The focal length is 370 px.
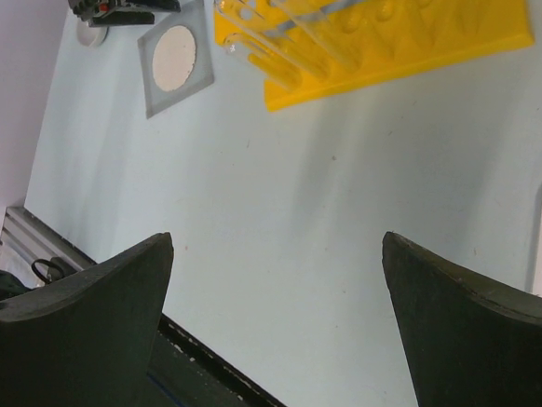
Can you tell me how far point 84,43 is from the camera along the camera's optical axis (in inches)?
22.54

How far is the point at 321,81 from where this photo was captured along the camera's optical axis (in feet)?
1.12

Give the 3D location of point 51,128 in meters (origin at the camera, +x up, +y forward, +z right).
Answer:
(0.134, 0.647, -0.389)

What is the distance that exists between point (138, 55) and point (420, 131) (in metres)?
0.41

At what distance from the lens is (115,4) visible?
371mm

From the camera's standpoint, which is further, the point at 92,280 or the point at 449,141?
the point at 449,141

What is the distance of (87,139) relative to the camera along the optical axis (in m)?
0.58

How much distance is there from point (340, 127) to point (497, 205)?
14.9cm

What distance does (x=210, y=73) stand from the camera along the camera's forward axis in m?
0.44

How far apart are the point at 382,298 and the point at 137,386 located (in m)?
0.25

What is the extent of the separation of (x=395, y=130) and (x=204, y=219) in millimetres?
237

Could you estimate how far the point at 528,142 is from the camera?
0.856 ft

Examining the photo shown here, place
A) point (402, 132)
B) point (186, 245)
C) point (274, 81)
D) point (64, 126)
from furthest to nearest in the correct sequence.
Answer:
point (64, 126) → point (186, 245) → point (274, 81) → point (402, 132)

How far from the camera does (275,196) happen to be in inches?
15.02

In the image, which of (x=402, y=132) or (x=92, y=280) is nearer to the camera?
(x=92, y=280)

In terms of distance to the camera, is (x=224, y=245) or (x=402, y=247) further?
(x=224, y=245)

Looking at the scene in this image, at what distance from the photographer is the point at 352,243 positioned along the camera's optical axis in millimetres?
333

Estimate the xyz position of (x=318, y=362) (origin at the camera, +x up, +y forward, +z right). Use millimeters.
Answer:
(-152, 346, 46)

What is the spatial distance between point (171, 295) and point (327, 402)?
22.6cm

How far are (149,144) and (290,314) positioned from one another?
29.6cm

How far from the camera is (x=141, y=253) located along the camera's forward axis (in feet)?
0.39

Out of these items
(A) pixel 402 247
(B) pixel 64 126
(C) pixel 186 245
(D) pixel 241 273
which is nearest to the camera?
(A) pixel 402 247

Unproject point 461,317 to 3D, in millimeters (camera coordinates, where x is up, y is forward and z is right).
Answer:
(-27, 84, 44)
